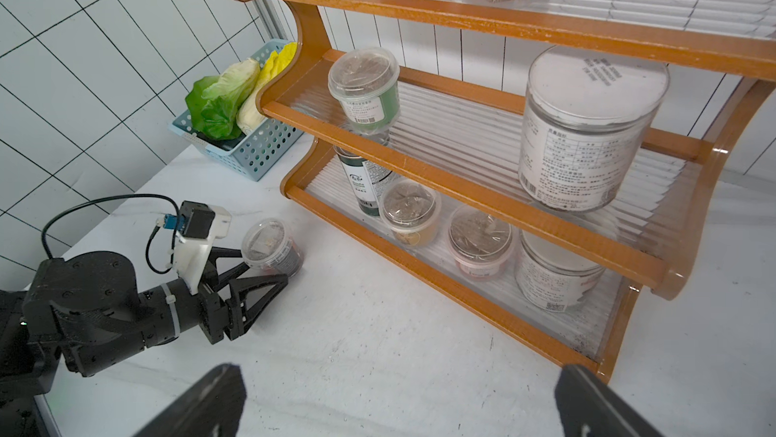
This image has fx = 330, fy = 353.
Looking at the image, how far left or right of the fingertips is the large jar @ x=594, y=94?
It comes to 12.6 centimetres to the right.
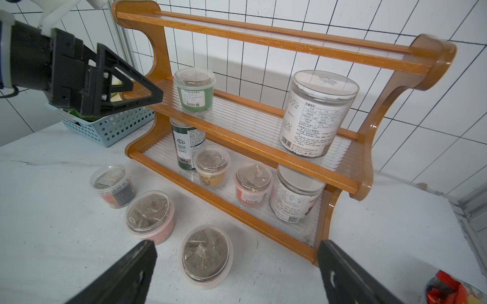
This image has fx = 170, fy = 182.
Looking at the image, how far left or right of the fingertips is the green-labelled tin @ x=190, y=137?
It comes to 10.1 centimetres to the left.
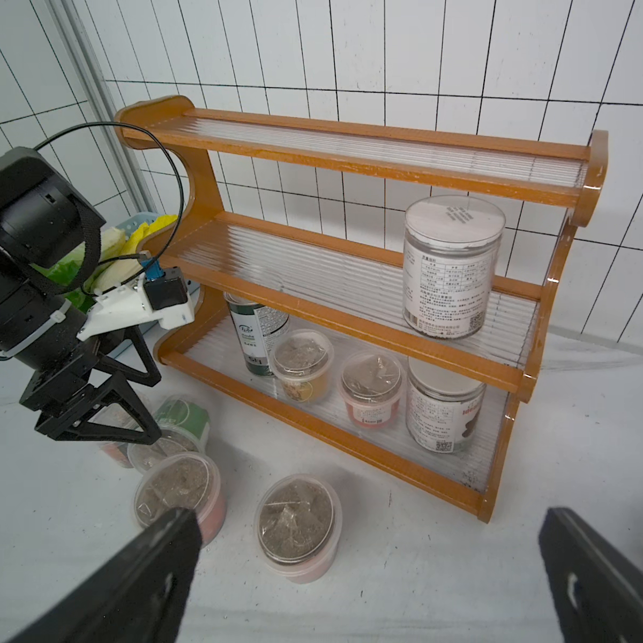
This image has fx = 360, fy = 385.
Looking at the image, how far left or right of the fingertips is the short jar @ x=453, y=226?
It comes to 6.7 centimetres to the right.
